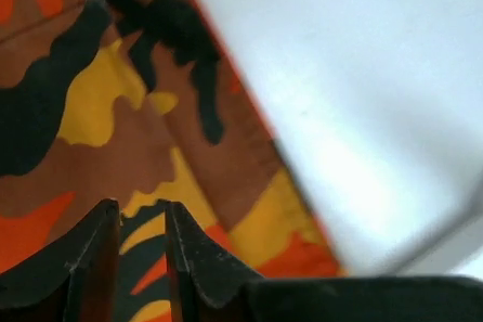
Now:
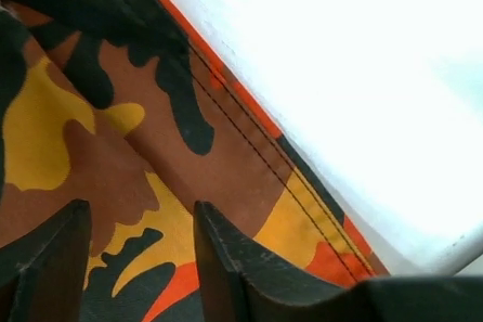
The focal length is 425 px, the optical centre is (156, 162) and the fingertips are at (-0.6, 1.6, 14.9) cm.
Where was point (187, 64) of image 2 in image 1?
[214, 72]
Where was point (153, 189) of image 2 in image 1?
[172, 163]
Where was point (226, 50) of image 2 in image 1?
[244, 67]
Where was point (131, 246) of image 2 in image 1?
[143, 213]
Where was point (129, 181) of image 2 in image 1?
[155, 154]
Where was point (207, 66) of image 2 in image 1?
[229, 76]
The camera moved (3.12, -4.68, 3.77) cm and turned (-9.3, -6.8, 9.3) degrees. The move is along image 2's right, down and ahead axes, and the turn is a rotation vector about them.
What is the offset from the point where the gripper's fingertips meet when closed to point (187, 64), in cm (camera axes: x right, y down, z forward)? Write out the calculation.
In image 1: (214, 72)
Lens distortion: small
With the camera's turn undone = (214, 72) rotated by (9.3, 6.8, -9.3) degrees = (248, -19)
Disparity in y = -19 − 64 = -83 px
Pixels from centre = -19 − 162 = -181 px
Depth = (focal length × move down − pixels from centre × move ahead) ÷ disparity = (425 × (-4.68) − (-181) × 3.77) ÷ (-83) = (-1989 − (-682.37)) ÷ (-83) = -1306.63 ÷ (-83) = 15.7 cm
Right of the camera = (x − centre x) × depth ÷ focal length = (187 − 156) × 15.7 ÷ 425 = 1.1 cm
Down from the camera = (y − centre y) × depth ÷ focal length = (64 − 162) × 15.7 ÷ 425 = -3.6 cm
Offset = (right, down, depth) − fingertips = (1.1, -3.6, 15.7) − (-0.6, 1.6, 14.9) = (1.7, -5.2, 0.8) cm
Between the fingers? no
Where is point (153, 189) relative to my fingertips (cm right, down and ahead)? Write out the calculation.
In image 1: (172, 163)
Lens distortion: small
With the camera's turn undone = (172, 163) rotated by (9.3, 6.8, -9.3) degrees = (218, 86)
Disparity in y = 86 − 189 = -103 px
Pixels from centre = 86 − 162 = -76 px
Depth = (focal length × move down − pixels from centre × move ahead) ÷ disparity = (425 × (-4.68) − (-76) × 3.77) ÷ (-103) = (-1989 − (-286.52)) ÷ (-103) = -1702.48 ÷ (-103) = 16.5 cm
Right of the camera = (x − centre x) × depth ÷ focal length = (153 − 156) × 16.5 ÷ 425 = -0.1 cm
Down from the camera = (y − centre y) × depth ÷ focal length = (189 − 162) × 16.5 ÷ 425 = 1.0 cm
Offset = (right, down, depth) − fingertips = (-0.1, 1.0, 16.5) − (-0.6, 1.6, 14.9) = (0.5, -0.6, 1.6) cm
Between the fingers? maybe
